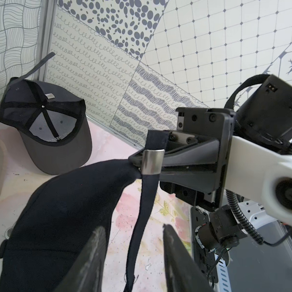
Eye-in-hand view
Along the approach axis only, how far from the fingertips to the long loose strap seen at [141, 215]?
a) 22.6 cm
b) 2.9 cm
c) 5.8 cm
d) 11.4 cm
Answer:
b
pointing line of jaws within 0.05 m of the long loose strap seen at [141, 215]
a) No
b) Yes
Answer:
b
